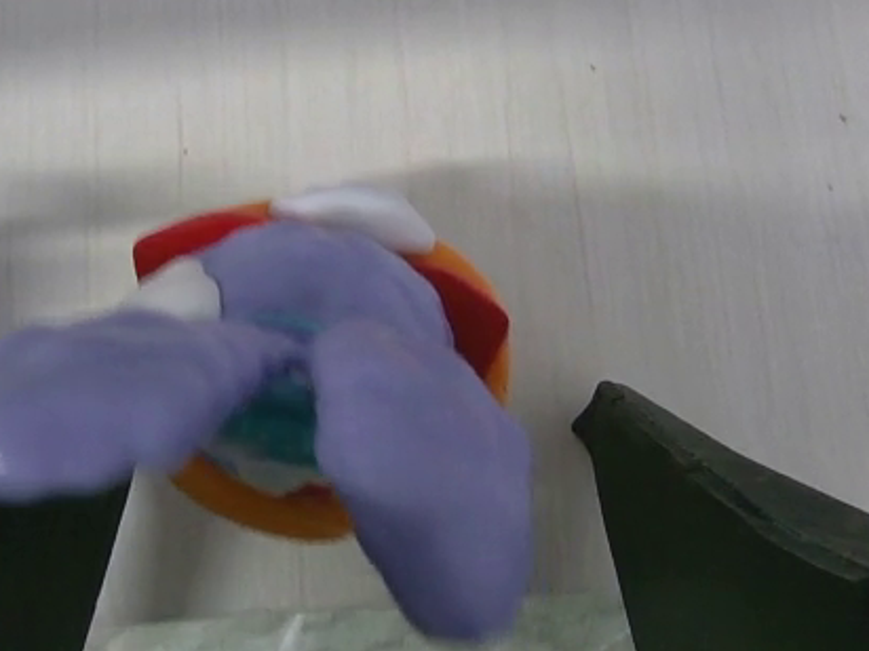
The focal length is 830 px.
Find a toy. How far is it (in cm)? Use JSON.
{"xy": [304, 357], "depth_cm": 8.7}
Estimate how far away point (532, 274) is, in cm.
15.8
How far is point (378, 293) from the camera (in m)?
0.093
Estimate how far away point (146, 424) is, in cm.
6.7
